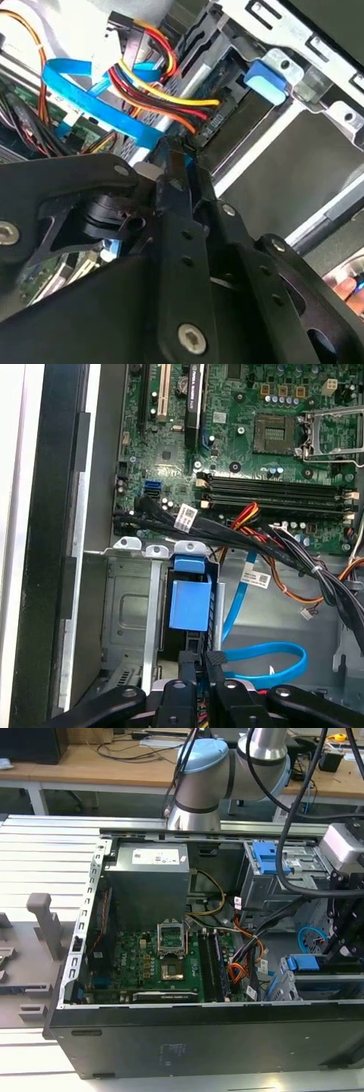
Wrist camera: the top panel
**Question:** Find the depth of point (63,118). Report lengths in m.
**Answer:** About 0.254 m.

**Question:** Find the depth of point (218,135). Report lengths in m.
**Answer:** About 0.158 m.

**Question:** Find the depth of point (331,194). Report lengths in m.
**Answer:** About 0.166 m.

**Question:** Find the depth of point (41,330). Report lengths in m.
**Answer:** About 0.058 m.

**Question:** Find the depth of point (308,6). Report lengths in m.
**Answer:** About 0.113 m.

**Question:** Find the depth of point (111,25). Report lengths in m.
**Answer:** About 0.144 m.

